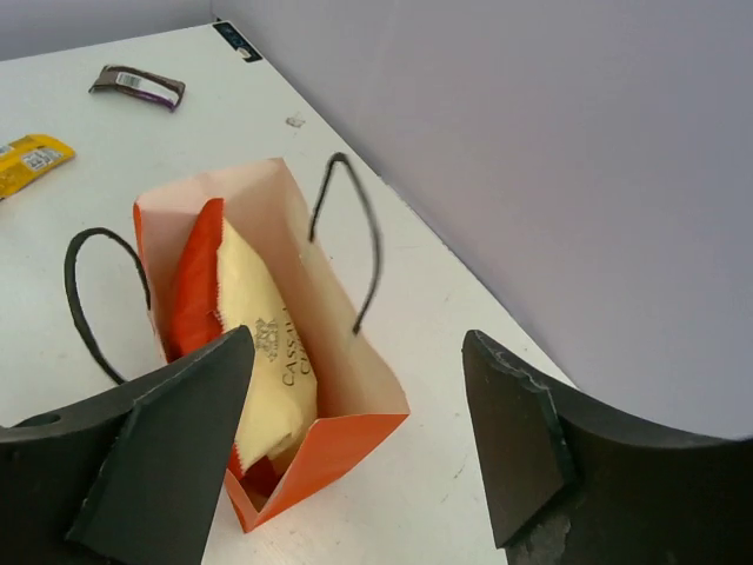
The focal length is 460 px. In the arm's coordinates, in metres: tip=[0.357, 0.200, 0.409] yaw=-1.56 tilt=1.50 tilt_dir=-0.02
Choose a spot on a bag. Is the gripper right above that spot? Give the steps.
Bag: at (304, 285)
Spot straight below the gripper: (252, 518)
Offset right in the picture: about 0.003 m
Offset up in the picture: about 0.148 m
Picture right, in the arm's axes = (cos(yaw), sin(yaw)) = (cos(-1.56), sin(-1.56)) = (0.011, -1.000)
Picture up, in the arm's axes = (-sin(yaw), cos(yaw)) = (1.000, 0.011)
Move = offset right * picture right + offset up * picture up = 0.003 * (0.011, -1.000) + 0.148 * (1.000, 0.011) = (0.148, -0.001) m
Goal = tip + move = (0.357, 0.200) + (0.148, -0.001) = (0.505, 0.199) m
Length of the move = sqrt(0.148^2 + (-0.001)^2) = 0.148 m
Lined up (within 0.02 m)? 0.148 >= 0.02, so no
